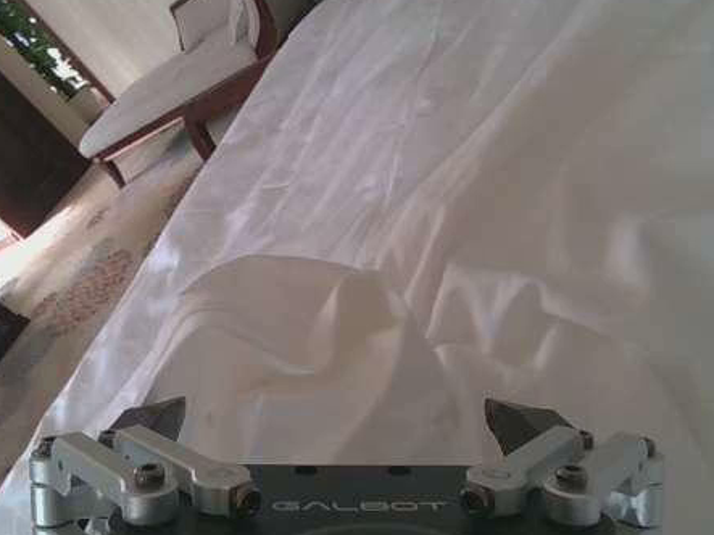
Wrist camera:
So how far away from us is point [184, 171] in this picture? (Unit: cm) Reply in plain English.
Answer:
Point [184, 171] appears at a camera distance of 336 cm.
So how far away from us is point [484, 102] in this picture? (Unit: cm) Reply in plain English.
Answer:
Point [484, 102] appears at a camera distance of 75 cm.
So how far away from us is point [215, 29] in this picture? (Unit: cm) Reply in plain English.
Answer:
Point [215, 29] appears at a camera distance of 358 cm.
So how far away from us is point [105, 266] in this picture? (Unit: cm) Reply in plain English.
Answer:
Point [105, 266] appears at a camera distance of 303 cm.
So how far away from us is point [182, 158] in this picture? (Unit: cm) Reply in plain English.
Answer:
Point [182, 158] appears at a camera distance of 355 cm.
